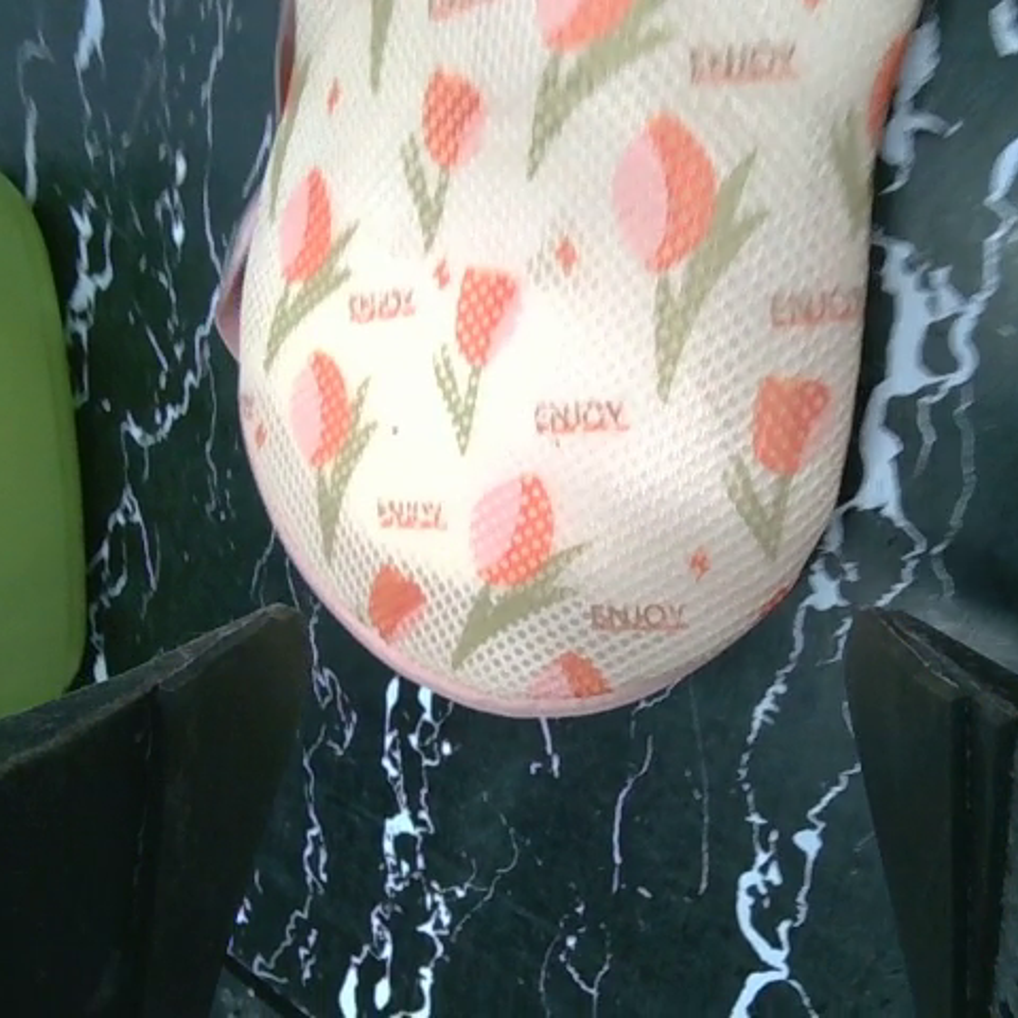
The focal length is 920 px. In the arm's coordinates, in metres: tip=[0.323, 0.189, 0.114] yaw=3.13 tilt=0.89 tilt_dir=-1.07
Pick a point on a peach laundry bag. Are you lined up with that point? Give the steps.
Peach laundry bag: pixel (546, 274)
Where the gripper would land if it went straight down: (723, 564)
Gap right in the picture ≈ -0.037 m
Gap up in the picture ≈ 0.063 m
Picture right, in the arm's axes = (cos(yaw), sin(yaw)) = (cos(3.13), sin(3.13)) = (-1.000, 0.012)
Picture up, in the arm's axes = (-sin(yaw), cos(yaw)) = (-0.012, -1.000)
Move = gap right * picture right + gap up * picture up = -0.037 * (-1.000, 0.012) + 0.063 * (-0.012, -1.000) = (0.036, -0.063) m
Target = tip + move = (0.323, 0.189) + (0.036, -0.063) = (0.359, 0.126) m
Length of the move = sqrt(0.036^2 + (-0.063)^2) = 0.073 m
Lined up (within 0.02 m)? 0.073 >= 0.02, so no
